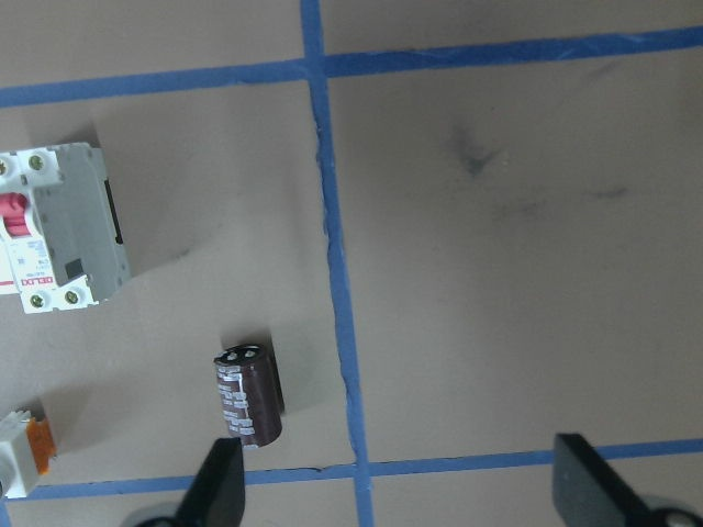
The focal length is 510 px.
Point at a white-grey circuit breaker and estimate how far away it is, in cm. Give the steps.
Pixel: (60, 231)
Edges: (50, 146), (68, 310)
Span in the image = √((68 - 50)² + (310 - 146)²) = 165 px
Real span ≈ 7.7 cm
Depth = focal length × real span / span in the image = 510 × 7.7 / 165 = 23.8 cm
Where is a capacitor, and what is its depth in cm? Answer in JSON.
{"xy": [249, 393], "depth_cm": 27.4}
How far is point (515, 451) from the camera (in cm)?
31.1
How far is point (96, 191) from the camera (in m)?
0.259
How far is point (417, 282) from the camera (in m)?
0.285
